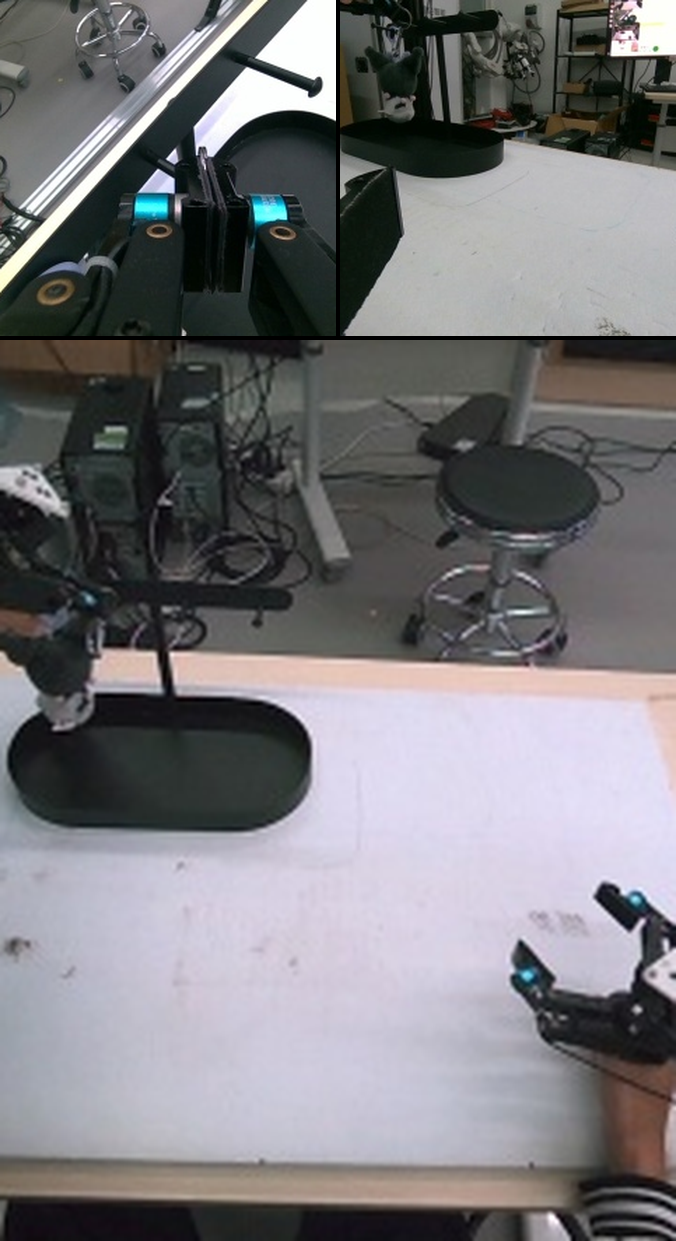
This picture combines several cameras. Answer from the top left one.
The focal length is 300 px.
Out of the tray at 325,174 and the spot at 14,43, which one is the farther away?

The spot at 14,43

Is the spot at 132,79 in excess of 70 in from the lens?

No

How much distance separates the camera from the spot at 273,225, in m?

~0.074 m

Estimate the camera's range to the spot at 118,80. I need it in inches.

~49.2 in

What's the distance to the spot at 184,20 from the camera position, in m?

~1.382 m

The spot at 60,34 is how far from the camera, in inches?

~58.7 in

